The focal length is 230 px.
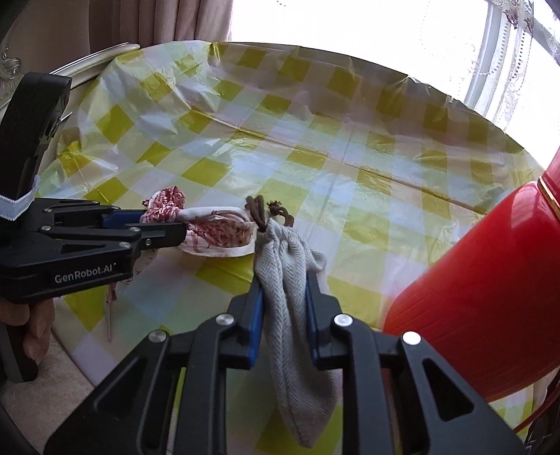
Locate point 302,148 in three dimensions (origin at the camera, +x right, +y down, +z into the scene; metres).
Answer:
(0.037, -0.133, 0.361)

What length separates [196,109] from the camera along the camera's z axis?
1.244ft

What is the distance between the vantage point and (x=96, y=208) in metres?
0.137

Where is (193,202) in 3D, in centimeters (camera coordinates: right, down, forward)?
(-10.4, -2.9, 25.6)

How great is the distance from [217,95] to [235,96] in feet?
0.131

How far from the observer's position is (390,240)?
24.4 cm

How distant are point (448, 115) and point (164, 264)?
0.553 m

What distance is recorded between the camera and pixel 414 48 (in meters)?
0.343

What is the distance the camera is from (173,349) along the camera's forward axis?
0.065 m

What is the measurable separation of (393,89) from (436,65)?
0.657 feet

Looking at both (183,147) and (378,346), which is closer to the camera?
(378,346)

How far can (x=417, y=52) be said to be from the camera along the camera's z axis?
34.7cm

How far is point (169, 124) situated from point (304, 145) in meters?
0.250

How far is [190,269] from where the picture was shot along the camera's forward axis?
197mm

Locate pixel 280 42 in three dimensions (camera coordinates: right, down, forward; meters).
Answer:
(-0.003, -0.485, 0.445)

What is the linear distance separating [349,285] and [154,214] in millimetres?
180

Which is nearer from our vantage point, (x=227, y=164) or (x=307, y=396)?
(x=307, y=396)

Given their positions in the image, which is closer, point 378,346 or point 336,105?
point 378,346

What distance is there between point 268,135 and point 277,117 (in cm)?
6.1

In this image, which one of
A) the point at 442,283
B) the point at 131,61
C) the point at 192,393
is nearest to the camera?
the point at 192,393

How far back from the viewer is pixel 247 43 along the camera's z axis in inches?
16.26

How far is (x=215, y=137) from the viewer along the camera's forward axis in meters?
0.364

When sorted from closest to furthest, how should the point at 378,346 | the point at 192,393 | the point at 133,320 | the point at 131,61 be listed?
the point at 192,393 → the point at 378,346 → the point at 133,320 → the point at 131,61
